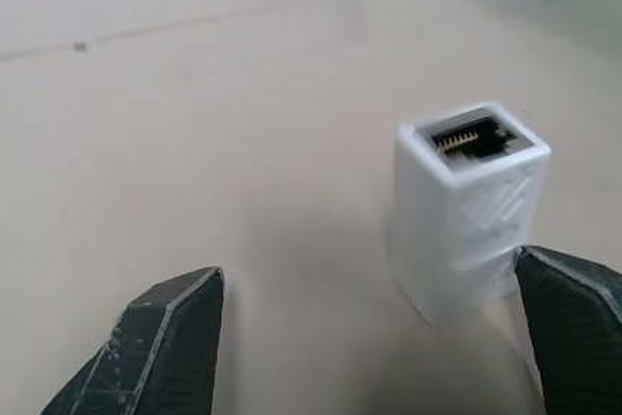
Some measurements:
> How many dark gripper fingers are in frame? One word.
Two
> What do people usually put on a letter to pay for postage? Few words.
A postage stamp
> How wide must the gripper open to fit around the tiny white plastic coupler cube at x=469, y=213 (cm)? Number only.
2.4
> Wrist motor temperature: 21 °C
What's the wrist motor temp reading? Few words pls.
21 °C
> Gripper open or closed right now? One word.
Open
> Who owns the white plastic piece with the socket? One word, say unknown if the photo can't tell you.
Unknown
